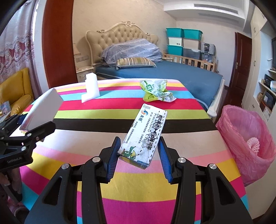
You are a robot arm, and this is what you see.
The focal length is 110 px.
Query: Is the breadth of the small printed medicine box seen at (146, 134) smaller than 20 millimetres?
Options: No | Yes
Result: No
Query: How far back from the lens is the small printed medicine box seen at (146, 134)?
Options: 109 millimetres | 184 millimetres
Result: 109 millimetres
